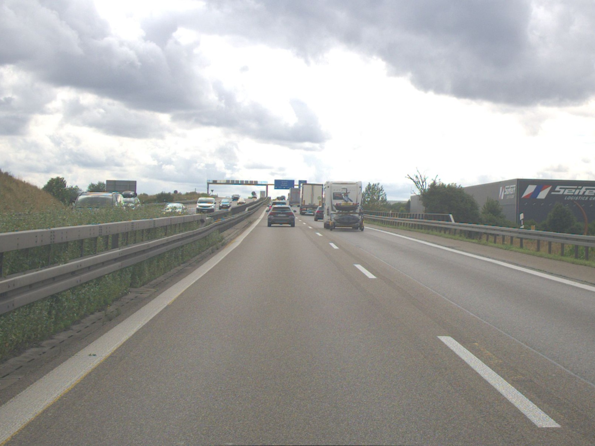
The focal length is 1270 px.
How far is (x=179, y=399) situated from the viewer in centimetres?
997

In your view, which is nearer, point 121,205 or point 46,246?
point 46,246

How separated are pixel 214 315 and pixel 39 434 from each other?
898cm

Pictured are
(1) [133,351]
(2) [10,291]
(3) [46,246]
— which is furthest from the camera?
(3) [46,246]

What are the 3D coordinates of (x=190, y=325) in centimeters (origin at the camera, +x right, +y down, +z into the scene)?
(-134, 128, 1607)

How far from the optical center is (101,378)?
36.6 feet

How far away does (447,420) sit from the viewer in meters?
9.11

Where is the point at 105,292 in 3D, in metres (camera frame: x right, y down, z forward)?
(-2.67, 0.96, 17.70)

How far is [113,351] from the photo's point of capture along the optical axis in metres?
13.1

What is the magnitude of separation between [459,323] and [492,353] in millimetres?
3262

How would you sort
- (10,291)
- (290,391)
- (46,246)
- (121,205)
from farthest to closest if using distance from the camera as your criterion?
(121,205)
(46,246)
(10,291)
(290,391)

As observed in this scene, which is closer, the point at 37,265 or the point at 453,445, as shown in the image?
the point at 453,445

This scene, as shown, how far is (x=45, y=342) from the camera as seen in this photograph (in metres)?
13.7

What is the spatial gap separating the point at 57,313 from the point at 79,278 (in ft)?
5.14

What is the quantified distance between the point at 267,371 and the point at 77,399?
7.22 ft

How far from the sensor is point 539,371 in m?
11.9

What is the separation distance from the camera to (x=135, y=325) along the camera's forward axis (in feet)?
52.7

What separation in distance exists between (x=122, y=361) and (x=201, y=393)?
230 centimetres

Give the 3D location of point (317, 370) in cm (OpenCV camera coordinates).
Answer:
(19, 135, 1176)

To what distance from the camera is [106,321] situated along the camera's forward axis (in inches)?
660

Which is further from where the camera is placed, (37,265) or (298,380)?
(37,265)

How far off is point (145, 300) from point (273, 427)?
37.6 feet

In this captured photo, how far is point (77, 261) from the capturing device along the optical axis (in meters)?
16.0
